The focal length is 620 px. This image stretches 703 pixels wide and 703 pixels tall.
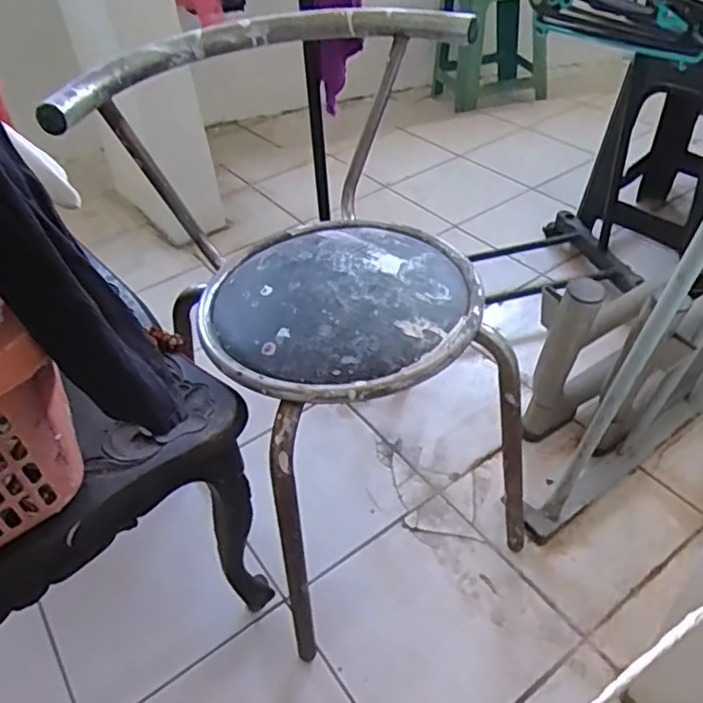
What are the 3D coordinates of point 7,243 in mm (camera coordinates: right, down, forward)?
(-221, -70, 397)

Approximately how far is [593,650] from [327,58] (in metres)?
0.975

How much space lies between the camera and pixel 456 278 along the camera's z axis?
730 millimetres

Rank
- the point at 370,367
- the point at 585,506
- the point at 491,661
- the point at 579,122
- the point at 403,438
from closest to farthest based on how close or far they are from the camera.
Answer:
the point at 370,367, the point at 491,661, the point at 585,506, the point at 403,438, the point at 579,122

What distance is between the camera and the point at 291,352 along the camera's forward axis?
65.4 cm

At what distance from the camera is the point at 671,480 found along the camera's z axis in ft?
3.477

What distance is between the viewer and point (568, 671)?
0.850m

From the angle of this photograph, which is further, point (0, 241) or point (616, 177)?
point (616, 177)

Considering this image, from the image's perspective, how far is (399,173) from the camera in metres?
1.971

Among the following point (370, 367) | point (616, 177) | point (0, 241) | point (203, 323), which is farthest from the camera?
point (616, 177)

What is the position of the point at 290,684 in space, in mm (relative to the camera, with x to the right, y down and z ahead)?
(-83, 457, 866)

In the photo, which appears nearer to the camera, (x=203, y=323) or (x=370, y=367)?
(x=370, y=367)

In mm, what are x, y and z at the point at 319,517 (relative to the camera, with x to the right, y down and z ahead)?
(-52, 272, 1028)

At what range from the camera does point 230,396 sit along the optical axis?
66.8cm

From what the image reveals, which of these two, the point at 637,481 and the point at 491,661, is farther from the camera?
the point at 637,481

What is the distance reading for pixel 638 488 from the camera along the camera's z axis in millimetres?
1058

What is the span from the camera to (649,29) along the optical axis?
1066 mm

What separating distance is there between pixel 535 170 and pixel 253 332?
163.0 cm

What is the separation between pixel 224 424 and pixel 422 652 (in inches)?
19.33

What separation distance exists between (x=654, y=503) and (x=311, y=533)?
56.9 centimetres

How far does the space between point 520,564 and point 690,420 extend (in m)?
0.448

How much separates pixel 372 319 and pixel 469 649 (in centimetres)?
52.0

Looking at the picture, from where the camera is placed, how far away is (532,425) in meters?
1.101
